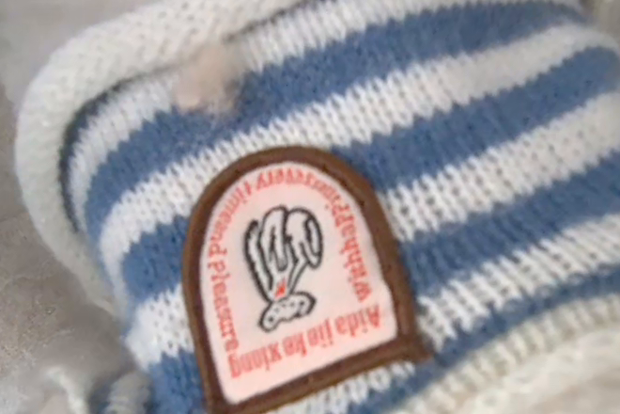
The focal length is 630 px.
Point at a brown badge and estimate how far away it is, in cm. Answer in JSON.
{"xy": [300, 305], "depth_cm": 8.7}
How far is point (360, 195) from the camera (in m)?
0.091
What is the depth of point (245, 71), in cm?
10.1
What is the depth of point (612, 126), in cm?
9.5
